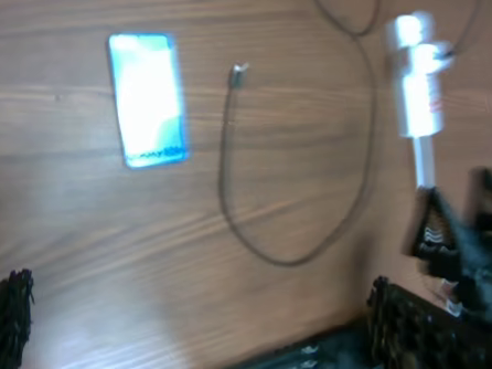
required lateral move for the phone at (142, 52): left
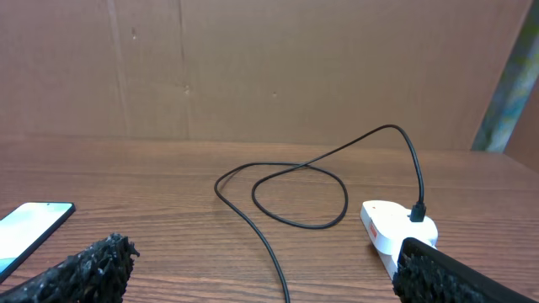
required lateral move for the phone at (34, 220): left
